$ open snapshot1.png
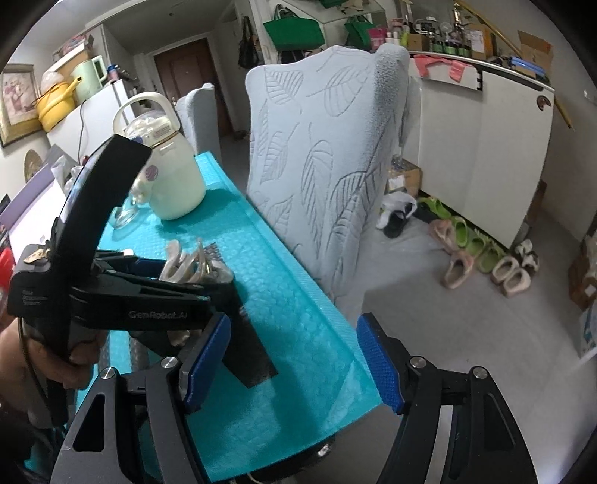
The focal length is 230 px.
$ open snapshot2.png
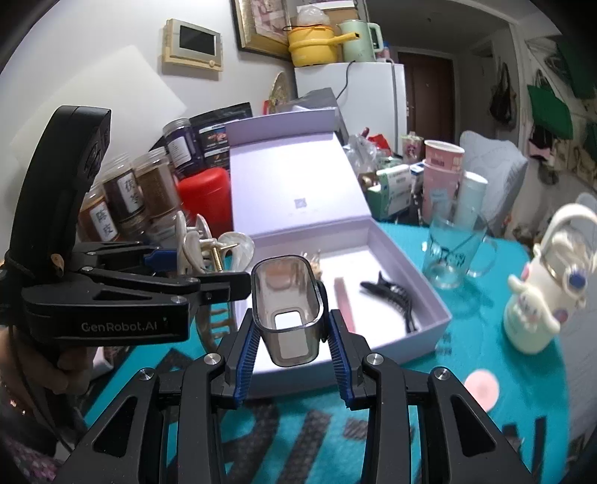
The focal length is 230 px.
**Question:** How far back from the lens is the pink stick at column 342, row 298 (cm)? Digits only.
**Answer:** 29.1

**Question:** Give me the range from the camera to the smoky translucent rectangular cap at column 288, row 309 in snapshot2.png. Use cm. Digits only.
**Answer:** 11.7

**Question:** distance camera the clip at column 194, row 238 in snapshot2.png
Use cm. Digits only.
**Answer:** 13.8

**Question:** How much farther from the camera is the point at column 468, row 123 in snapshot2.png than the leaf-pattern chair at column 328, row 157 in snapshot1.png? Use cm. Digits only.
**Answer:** 180.9

